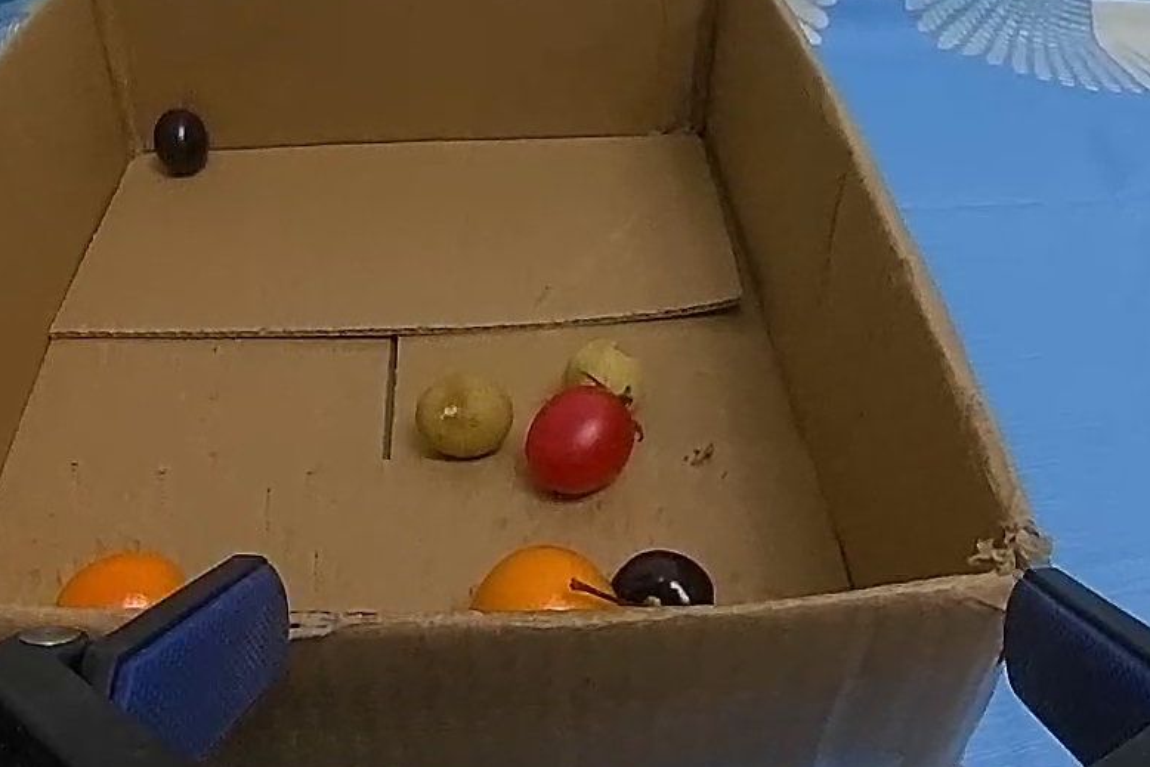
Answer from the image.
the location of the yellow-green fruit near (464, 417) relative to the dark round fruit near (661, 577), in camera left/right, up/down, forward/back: 61 mm left, 36 mm up and 60 mm forward
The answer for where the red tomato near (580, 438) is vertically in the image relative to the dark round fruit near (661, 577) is up.
